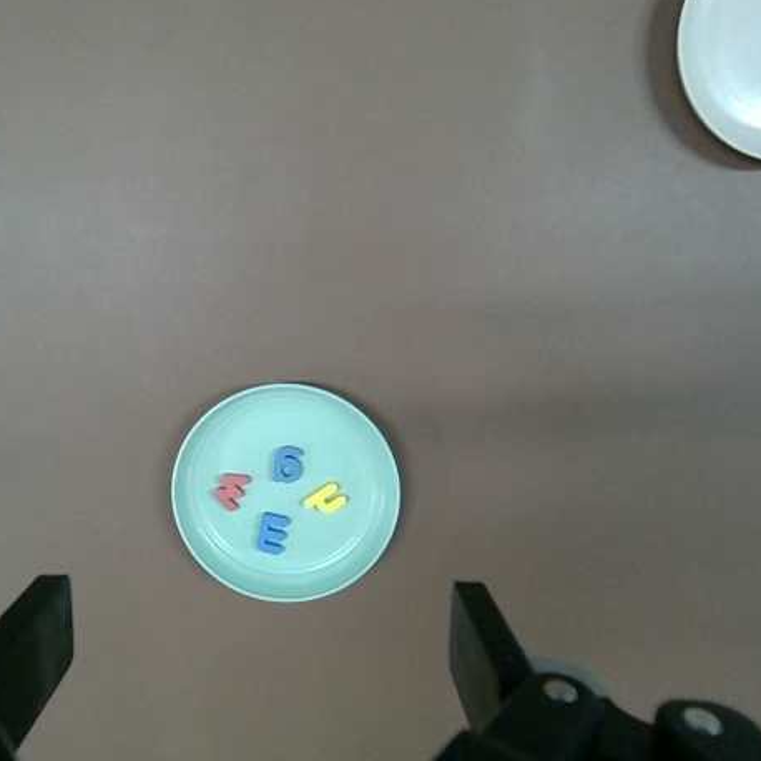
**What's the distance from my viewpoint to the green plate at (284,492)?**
Approximately 22.9 in.

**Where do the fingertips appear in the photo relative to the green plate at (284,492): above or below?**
Below.

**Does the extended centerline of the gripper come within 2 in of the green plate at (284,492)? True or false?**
False

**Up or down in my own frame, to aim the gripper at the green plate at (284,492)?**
Down.

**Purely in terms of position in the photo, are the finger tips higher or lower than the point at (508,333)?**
Lower.

